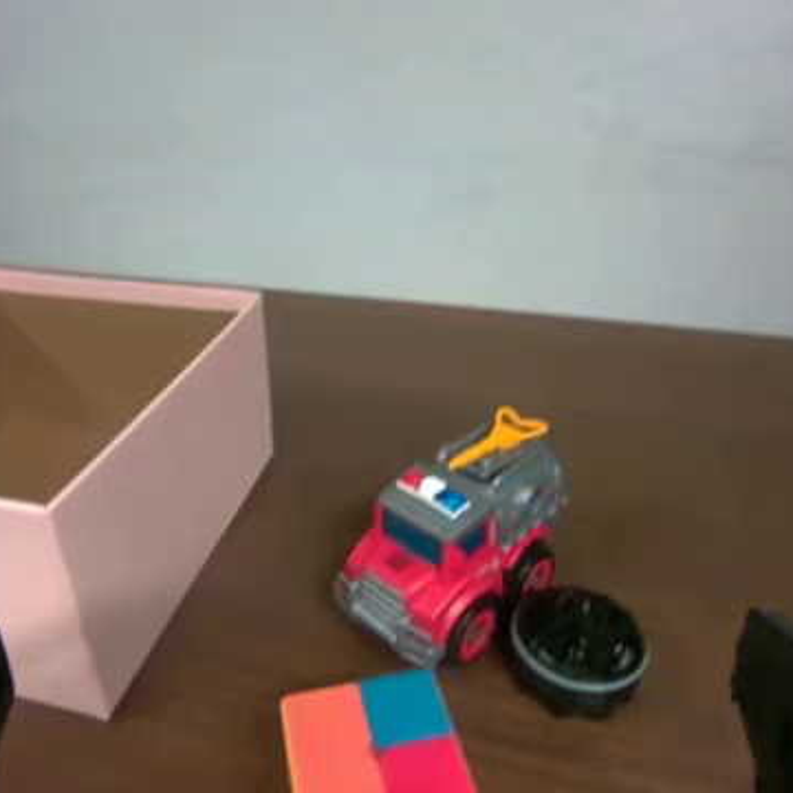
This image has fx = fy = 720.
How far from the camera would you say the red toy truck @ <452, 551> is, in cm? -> I'd say 27 cm.
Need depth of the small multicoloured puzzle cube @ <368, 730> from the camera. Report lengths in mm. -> Roughly 214 mm from the viewpoint.
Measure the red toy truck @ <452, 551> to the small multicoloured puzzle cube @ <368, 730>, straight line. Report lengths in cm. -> I'd say 8 cm.
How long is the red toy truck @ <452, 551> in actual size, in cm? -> Approximately 11 cm.
